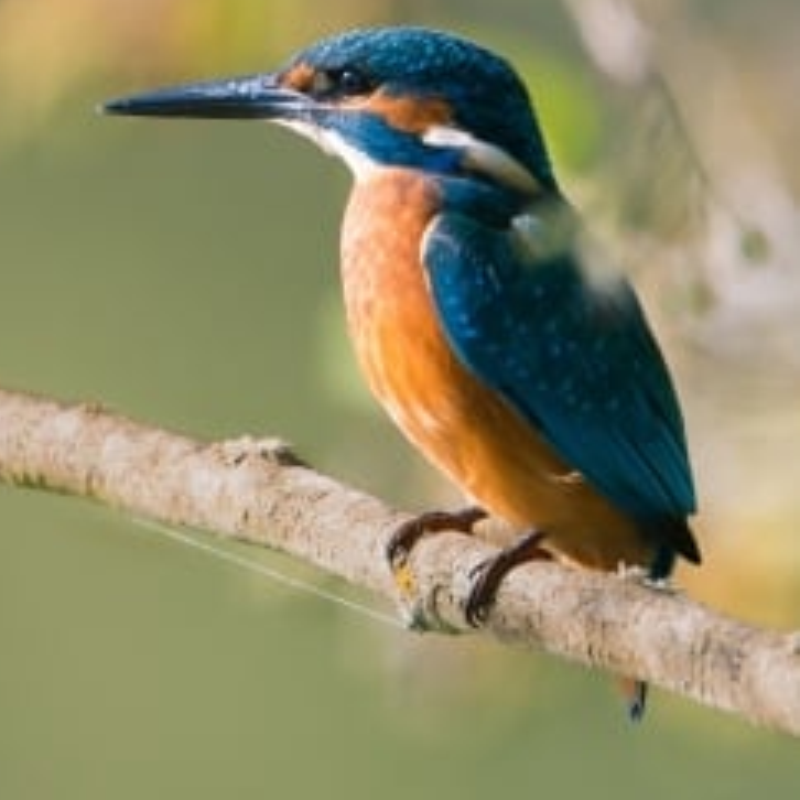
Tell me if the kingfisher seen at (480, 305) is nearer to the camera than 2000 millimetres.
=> yes
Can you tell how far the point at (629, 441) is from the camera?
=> about 82.9 centimetres
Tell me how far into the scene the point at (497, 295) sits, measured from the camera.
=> about 83.0 centimetres
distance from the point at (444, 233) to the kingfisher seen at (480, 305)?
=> about 1.5 centimetres
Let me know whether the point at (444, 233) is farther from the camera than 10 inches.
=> yes
